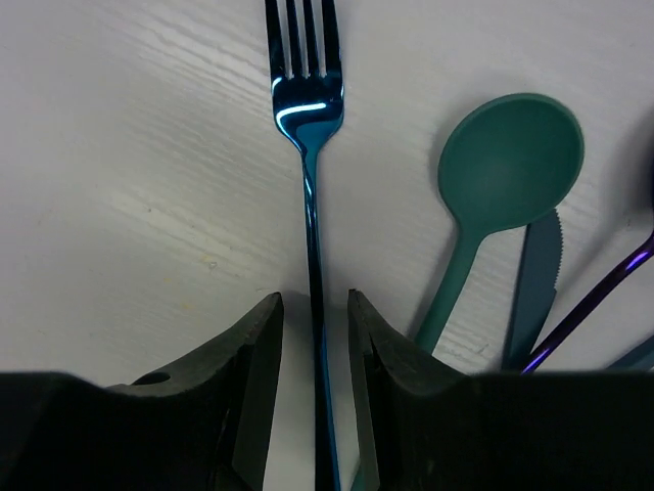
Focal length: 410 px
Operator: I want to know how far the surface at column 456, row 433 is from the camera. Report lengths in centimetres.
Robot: That's 3.5 cm.
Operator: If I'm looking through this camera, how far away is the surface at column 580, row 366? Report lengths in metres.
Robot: The surface at column 580, row 366 sits about 0.149 m away.
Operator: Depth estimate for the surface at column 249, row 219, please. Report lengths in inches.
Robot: I'd say 5.7 in.
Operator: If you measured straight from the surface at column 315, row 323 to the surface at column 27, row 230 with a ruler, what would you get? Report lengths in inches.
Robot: 4.6 in or so.
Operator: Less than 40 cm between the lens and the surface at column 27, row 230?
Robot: yes
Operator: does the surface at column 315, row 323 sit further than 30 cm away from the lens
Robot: no
